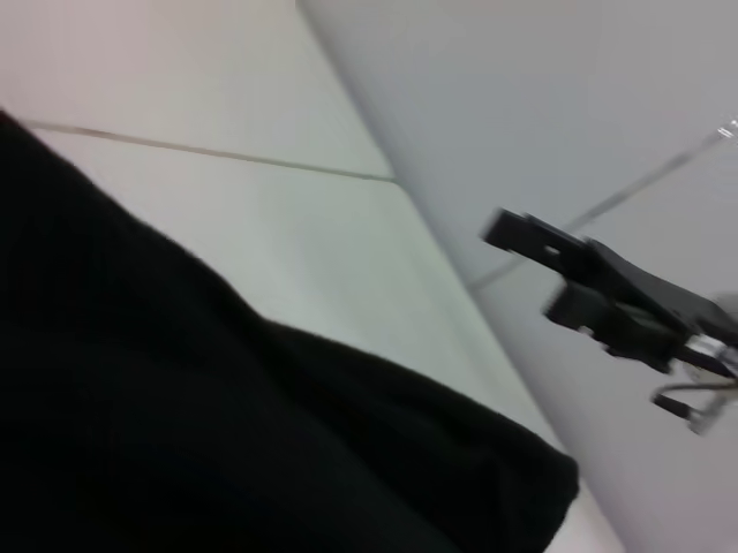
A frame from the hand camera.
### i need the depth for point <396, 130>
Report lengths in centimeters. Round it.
88cm

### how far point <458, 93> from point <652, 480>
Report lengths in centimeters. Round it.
50cm

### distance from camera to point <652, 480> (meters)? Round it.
0.79m

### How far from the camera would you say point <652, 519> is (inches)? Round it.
31in

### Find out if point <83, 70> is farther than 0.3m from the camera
yes

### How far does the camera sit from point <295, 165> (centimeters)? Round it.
64cm

